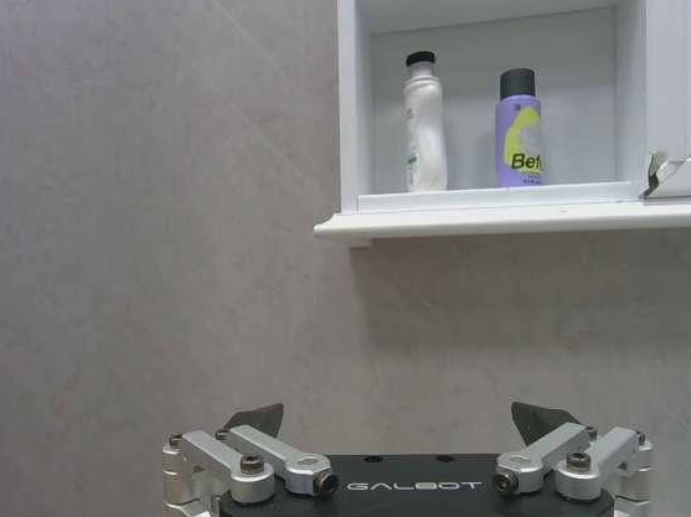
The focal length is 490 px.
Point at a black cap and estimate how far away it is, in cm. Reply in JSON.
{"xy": [517, 82], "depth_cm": 47.0}
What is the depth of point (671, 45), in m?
0.405
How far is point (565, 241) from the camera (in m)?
0.533
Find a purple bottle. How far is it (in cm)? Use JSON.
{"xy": [517, 113], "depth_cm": 46.8}
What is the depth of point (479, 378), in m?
0.556
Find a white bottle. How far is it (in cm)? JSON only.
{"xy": [427, 172], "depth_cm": 48.6}
